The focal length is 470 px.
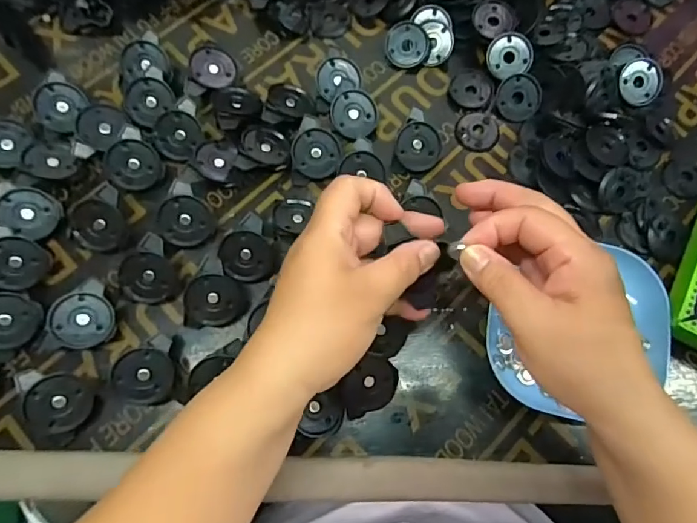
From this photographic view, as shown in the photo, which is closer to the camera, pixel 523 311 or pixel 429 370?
pixel 523 311

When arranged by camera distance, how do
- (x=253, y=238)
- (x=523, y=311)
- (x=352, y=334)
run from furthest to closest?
(x=253, y=238), (x=352, y=334), (x=523, y=311)

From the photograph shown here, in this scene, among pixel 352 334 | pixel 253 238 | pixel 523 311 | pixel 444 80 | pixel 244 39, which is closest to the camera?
pixel 523 311

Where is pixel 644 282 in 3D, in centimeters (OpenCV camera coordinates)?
(24.4, 1.7, 35.6)

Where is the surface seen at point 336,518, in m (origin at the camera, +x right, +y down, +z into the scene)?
(-0.007, 0.196, 0.362)

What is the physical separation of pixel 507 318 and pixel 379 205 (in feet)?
0.351

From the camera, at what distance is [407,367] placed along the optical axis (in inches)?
14.94

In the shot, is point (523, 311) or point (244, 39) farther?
point (244, 39)

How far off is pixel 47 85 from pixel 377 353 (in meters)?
0.375

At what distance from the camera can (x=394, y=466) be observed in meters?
0.353

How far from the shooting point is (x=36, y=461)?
377 millimetres

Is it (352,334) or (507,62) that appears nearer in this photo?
(352,334)

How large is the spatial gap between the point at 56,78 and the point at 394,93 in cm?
30.3

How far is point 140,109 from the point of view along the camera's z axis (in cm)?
45.0

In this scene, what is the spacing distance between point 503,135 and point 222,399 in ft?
1.119

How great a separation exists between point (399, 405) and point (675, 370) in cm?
23.1

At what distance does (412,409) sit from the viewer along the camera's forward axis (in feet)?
1.213

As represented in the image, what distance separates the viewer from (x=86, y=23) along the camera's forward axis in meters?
0.494

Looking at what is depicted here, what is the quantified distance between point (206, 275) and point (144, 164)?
0.123 metres

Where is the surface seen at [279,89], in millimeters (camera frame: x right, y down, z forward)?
(-60, -158, 438)

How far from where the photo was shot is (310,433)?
0.358 metres

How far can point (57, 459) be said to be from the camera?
0.379m

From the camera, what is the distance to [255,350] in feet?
0.808
